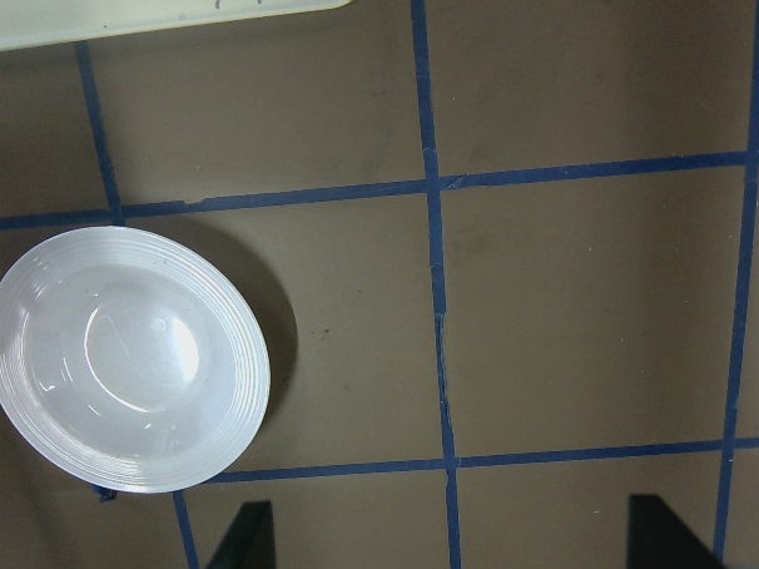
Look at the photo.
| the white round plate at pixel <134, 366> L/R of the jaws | Left. |
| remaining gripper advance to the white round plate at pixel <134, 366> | 319 mm. |
